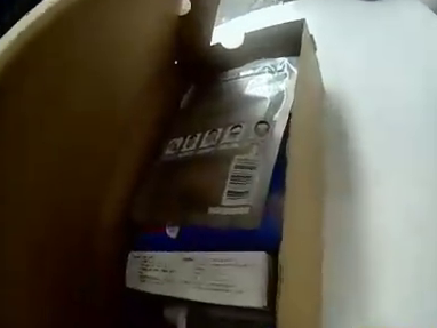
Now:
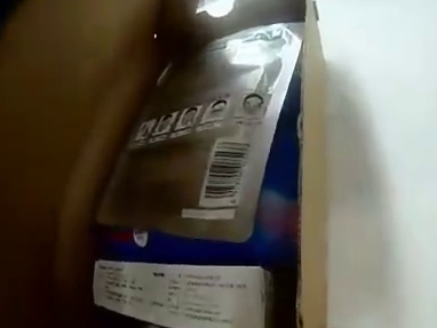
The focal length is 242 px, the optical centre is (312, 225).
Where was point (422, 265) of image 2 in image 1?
[402, 257]
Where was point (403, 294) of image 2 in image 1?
[385, 281]
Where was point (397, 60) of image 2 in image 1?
[387, 81]
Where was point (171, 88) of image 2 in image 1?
[193, 111]
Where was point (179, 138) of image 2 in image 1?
[203, 154]
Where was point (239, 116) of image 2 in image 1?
[252, 138]
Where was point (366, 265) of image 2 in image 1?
[354, 257]
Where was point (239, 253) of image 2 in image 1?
[251, 237]
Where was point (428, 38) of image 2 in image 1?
[417, 58]
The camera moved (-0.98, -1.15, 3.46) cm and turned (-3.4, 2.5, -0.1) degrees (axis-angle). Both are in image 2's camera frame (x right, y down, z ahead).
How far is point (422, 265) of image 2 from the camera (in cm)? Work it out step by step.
In image 1: (402, 257)
Lens distortion: too large to triangulate
Depth by eye ≈ 13.9 cm
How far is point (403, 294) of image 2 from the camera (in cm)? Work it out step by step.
In image 1: (385, 281)
Lens distortion: too large to triangulate
Depth by eye ≈ 13.6 cm
